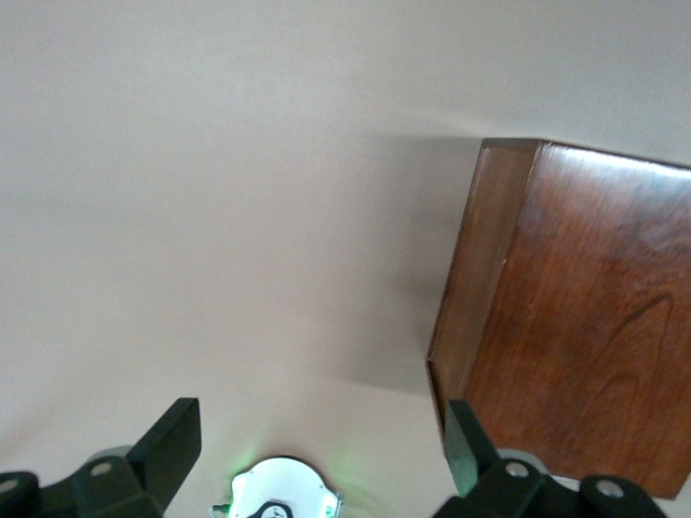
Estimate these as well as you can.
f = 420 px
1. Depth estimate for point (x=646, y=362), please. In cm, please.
41.3
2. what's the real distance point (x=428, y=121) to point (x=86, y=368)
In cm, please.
68.7
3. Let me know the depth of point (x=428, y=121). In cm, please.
56.1
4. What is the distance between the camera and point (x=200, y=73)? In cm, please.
56.4
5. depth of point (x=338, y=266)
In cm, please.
62.8
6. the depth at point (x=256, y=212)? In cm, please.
61.4
